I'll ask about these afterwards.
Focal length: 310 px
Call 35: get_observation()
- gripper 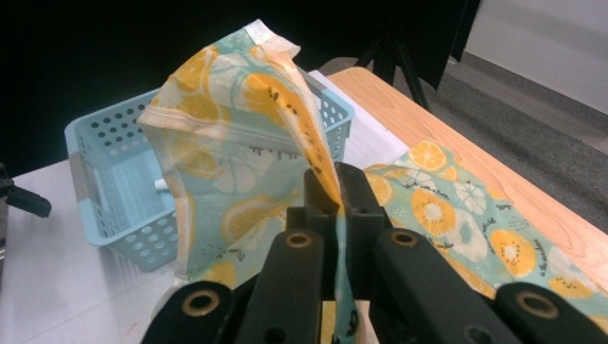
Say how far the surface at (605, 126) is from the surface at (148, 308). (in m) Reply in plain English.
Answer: Straight-line distance, the surface at (605, 126) to the surface at (148, 308): 1.71 m.
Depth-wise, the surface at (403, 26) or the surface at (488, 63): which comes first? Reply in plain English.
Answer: Looking at the surface at (403, 26) and the surface at (488, 63), the camera sits closer to the surface at (403, 26).
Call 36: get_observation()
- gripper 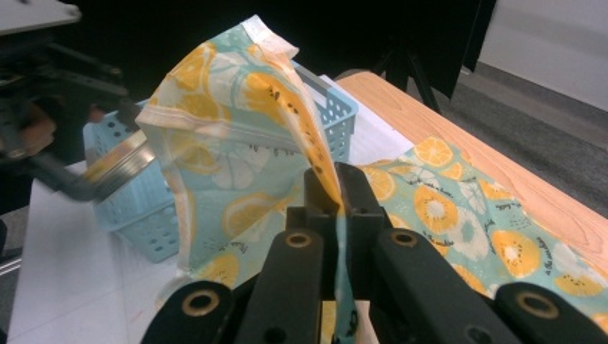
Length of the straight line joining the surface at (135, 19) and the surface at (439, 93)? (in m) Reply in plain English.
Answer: Measured point to point, the surface at (135, 19) and the surface at (439, 93) are 1.36 m apart.
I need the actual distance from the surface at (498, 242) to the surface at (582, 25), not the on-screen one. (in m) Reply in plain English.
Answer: The surface at (582, 25) lies at a distance from the surface at (498, 242) of about 1.43 m.
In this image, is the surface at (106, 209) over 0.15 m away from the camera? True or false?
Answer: true
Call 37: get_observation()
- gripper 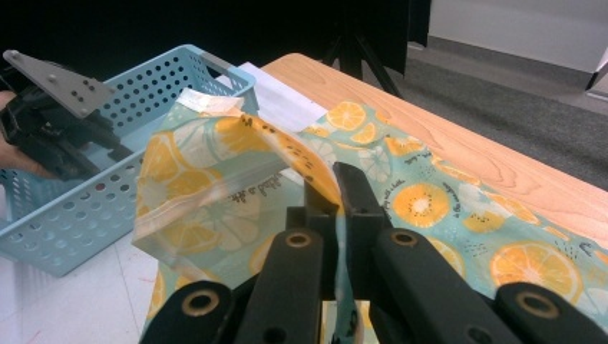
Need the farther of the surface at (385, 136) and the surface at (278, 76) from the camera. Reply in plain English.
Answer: As for the surface at (385, 136) and the surface at (278, 76), the farther away is the surface at (278, 76).
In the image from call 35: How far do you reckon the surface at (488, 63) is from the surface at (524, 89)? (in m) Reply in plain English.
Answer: A string stretched from the surface at (488, 63) to the surface at (524, 89) would measure 0.22 m.
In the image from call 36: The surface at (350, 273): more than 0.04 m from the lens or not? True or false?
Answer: true
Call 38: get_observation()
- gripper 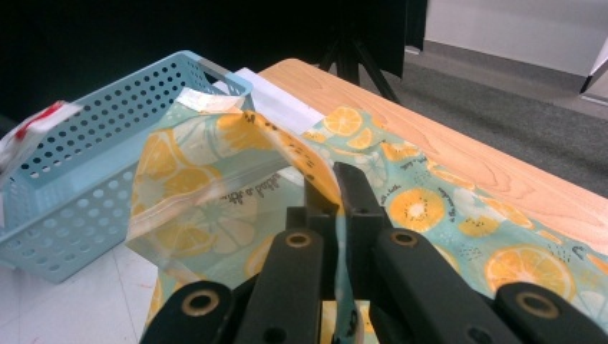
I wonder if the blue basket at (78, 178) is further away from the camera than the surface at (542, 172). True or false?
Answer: true
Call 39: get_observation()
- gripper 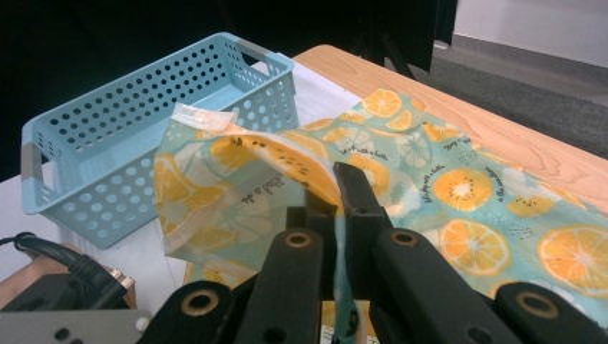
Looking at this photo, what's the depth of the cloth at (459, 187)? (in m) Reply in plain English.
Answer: The depth of the cloth at (459, 187) is 0.28 m.
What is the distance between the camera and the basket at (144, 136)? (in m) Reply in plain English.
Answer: The camera is separated from the basket at (144, 136) by 0.46 m.
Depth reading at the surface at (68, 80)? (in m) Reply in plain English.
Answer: The distance from the camera to the surface at (68, 80) comes out to 0.98 m.
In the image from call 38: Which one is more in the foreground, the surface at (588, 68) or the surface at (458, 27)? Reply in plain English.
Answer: Checking the surface at (588, 68) against the surface at (458, 27), the one with less depth is the surface at (588, 68).
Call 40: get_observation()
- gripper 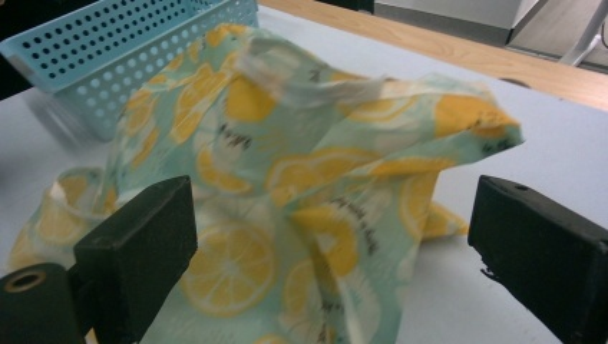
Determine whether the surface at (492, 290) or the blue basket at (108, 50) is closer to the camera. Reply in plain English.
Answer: Depth-wise, of the surface at (492, 290) and the blue basket at (108, 50), the nearer is the surface at (492, 290).
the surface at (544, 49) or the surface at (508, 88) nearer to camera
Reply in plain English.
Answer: Depth-wise, of the surface at (544, 49) and the surface at (508, 88), the nearer is the surface at (508, 88).
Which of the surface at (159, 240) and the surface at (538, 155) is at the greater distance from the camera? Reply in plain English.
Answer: Of the surface at (159, 240) and the surface at (538, 155), the one farther from the camera is the surface at (538, 155).
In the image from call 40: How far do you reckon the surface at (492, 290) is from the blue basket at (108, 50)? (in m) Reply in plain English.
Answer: From the surface at (492, 290) to the blue basket at (108, 50) it is 0.59 m.
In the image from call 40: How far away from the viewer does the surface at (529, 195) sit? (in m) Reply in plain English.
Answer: The range from the camera to the surface at (529, 195) is 0.08 m.
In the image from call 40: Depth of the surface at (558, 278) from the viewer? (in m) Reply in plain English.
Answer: The surface at (558, 278) is at a depth of 0.07 m.
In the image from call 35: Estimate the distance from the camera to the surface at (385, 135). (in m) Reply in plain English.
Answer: The surface at (385, 135) lies at roughly 0.45 m from the camera.
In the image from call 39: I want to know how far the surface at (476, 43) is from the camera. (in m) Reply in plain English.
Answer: The range from the camera to the surface at (476, 43) is 1.55 m.
